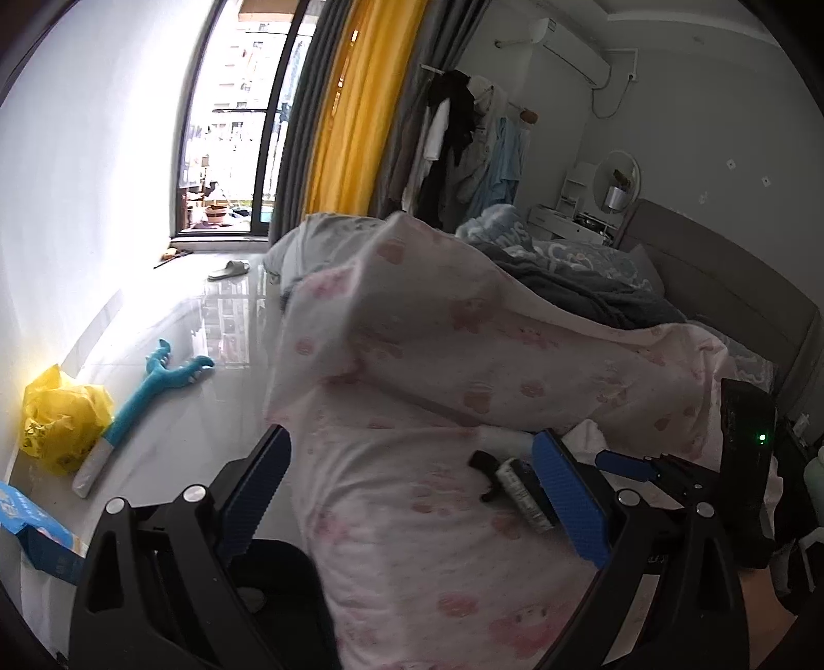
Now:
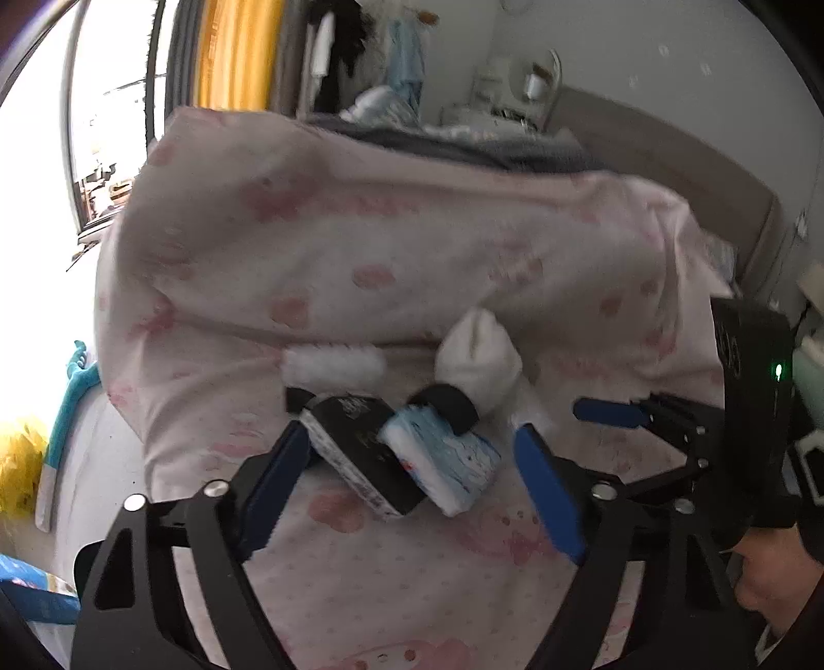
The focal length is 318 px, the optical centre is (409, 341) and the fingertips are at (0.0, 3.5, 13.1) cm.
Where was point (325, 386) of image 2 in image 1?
[504, 453]
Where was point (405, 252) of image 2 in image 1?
[551, 376]
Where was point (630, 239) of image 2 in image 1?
[682, 376]
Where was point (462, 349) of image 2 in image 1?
[581, 442]
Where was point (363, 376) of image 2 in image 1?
[524, 450]
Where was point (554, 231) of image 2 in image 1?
[636, 370]
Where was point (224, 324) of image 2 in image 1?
[413, 396]
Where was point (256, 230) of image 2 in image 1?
[449, 334]
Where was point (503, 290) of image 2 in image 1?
[603, 409]
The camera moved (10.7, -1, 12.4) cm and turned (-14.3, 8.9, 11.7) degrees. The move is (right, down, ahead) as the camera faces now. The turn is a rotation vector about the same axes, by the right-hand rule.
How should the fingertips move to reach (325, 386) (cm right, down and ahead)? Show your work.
In image 1: (504, 453)
Lens distortion: too large to triangulate
Estimated depth ≈ 18.9 cm
Right of the camera ≈ -5.2 cm
Down from the camera ≈ 2.8 cm
Offset = (right, down, depth) − fingertips = (-5.2, 2.8, 18.9) − (0.0, 3.5, 13.1) = (-5.2, -0.7, 5.8) cm
Between the fingers? no
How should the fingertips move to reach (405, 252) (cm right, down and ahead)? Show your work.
In image 1: (551, 376)
Lens distortion: too large to triangulate
Estimated depth ≈ 22.4 cm
Right of the camera = (x − centre x) × depth ÷ focal length = (405 − 409) × 22.4 ÷ 318 = -0.3 cm
Down from the camera = (y − centre y) × depth ÷ focal length = (252 − 341) × 22.4 ÷ 318 = -6.3 cm
Offset = (right, down, depth) − fingertips = (-0.3, -6.3, 22.4) − (0.0, 3.5, 13.1) = (-0.3, -9.8, 9.3) cm
Between the fingers? no
